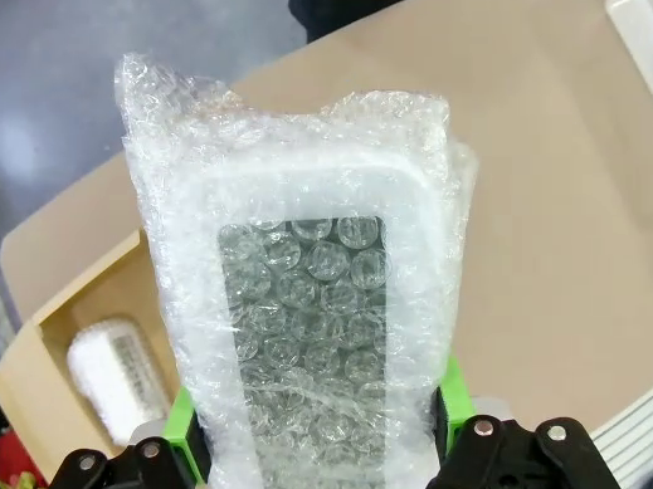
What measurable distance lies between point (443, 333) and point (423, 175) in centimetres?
4.1

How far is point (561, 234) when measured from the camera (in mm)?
492

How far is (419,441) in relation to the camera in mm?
121

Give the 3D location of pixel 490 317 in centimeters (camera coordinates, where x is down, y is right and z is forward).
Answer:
(8.3, 18.8, 49.8)

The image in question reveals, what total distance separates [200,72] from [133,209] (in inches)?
43.36

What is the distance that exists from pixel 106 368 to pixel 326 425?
0.41 metres

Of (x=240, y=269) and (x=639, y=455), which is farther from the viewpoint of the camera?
(x=639, y=455)

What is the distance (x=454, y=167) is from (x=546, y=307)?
0.46 meters

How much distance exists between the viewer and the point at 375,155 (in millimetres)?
99

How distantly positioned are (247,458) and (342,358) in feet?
0.14

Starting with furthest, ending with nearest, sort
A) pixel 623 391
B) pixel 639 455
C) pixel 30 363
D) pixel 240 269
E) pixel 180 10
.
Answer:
1. pixel 180 10
2. pixel 639 455
3. pixel 623 391
4. pixel 30 363
5. pixel 240 269

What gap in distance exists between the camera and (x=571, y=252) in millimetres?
491

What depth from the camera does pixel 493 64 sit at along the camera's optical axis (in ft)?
1.63

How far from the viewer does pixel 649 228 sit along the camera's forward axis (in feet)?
1.59

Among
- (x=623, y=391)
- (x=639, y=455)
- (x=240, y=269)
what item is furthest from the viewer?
(x=639, y=455)

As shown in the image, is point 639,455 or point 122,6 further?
point 122,6

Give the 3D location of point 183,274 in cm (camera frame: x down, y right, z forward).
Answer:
(0.7, -3.4, 10.4)

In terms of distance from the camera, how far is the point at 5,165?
4.908 feet

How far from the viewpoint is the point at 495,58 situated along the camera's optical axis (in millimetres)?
496

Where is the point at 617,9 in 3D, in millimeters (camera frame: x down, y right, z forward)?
(-306, 382, 455)

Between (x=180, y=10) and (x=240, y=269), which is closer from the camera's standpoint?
(x=240, y=269)

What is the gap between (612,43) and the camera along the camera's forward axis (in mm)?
485

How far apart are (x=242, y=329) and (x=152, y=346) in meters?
0.46
